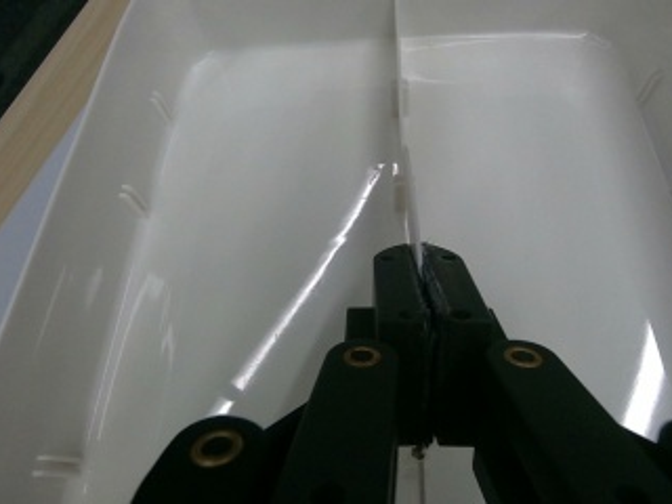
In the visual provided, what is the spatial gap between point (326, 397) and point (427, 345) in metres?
0.025

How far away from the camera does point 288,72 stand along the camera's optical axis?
0.237 metres

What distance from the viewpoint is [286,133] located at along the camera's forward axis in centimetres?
22.2

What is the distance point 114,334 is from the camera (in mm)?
192

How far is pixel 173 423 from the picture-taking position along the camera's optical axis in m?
0.176

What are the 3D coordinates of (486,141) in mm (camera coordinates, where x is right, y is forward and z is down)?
(69, 203, -50)

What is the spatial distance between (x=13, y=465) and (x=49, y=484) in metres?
0.024

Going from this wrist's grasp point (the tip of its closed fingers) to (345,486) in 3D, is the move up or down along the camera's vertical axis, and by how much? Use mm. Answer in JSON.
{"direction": "down", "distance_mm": 19}

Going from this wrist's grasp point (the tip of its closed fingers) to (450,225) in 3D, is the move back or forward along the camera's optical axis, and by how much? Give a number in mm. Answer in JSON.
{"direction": "forward", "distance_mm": 77}

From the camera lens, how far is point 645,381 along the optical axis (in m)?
0.153

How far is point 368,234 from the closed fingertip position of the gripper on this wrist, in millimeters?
83

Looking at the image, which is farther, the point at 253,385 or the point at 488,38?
the point at 488,38

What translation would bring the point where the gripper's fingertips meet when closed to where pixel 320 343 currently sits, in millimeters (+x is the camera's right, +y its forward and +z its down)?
(-25, 67, 28)

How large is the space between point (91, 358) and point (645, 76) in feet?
0.859

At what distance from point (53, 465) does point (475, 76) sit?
0.232 metres

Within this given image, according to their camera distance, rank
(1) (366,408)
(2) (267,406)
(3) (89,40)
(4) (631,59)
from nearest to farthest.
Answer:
(1) (366,408) → (2) (267,406) → (4) (631,59) → (3) (89,40)

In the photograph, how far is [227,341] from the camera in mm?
186

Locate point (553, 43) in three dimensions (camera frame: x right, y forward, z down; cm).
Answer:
(10.9, 21.9, -10.5)

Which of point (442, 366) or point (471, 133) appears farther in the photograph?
point (471, 133)

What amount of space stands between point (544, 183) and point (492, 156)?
2.6cm

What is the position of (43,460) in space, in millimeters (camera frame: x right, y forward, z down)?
(-92, 151, 66)

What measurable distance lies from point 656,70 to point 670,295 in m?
0.100

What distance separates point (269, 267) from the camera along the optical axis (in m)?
0.196

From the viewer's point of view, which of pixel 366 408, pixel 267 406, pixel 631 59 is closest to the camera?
pixel 366 408

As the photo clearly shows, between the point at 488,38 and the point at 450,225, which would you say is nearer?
the point at 450,225

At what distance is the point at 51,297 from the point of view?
159mm

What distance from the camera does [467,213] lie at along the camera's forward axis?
0.190m
